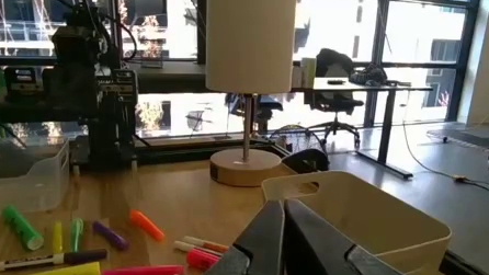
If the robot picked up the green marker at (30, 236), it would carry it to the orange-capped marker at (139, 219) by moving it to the right in the frame.
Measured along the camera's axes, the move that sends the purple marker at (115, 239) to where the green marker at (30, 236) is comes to 10.3 cm to the left, 0.6 cm up and 1.1 cm back.
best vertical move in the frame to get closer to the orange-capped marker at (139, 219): down
